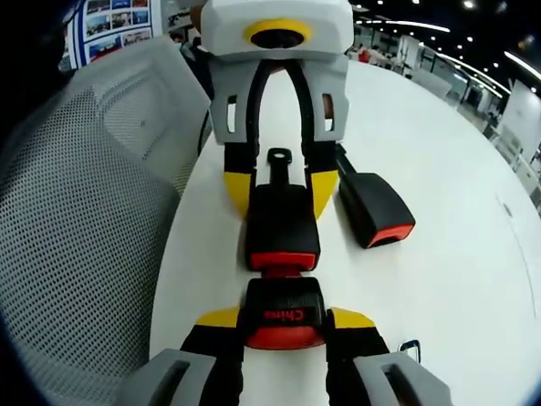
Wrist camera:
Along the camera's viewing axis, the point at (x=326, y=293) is 5.2 in out.
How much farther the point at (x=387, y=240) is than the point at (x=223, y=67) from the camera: 1.6 in.
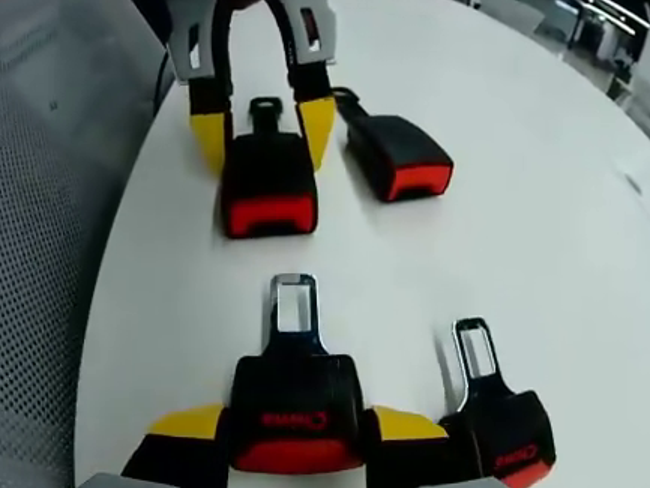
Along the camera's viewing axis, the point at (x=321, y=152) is 7.9 in out.
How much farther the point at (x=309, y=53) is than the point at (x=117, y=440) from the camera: 2.5 in.
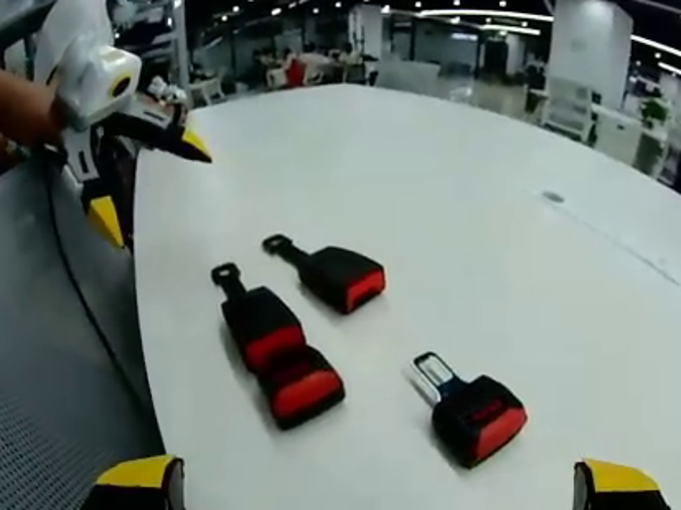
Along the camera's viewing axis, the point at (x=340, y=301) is 11.6 in out.
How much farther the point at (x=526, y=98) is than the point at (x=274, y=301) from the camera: 144.0 in.
